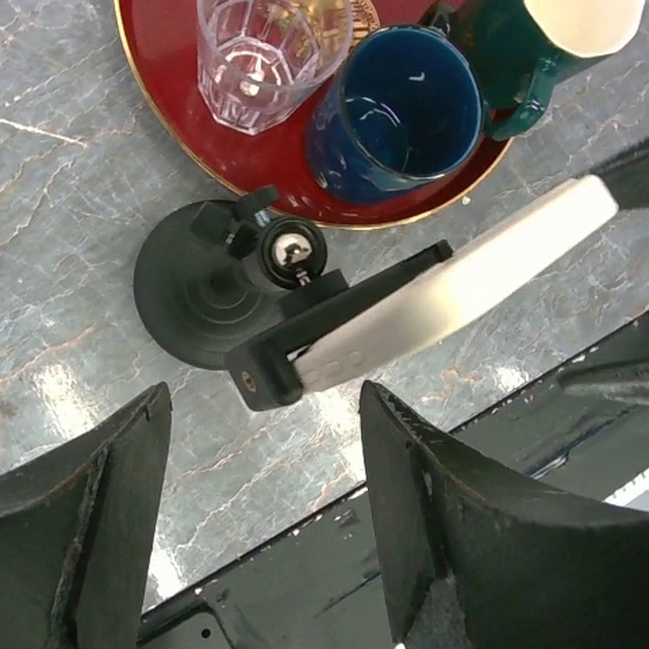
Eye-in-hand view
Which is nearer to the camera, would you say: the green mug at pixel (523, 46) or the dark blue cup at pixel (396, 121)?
the green mug
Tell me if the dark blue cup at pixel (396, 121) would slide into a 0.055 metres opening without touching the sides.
no
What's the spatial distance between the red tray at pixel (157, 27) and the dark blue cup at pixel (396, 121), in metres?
0.174 metres
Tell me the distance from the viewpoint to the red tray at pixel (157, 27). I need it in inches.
13.7 inches
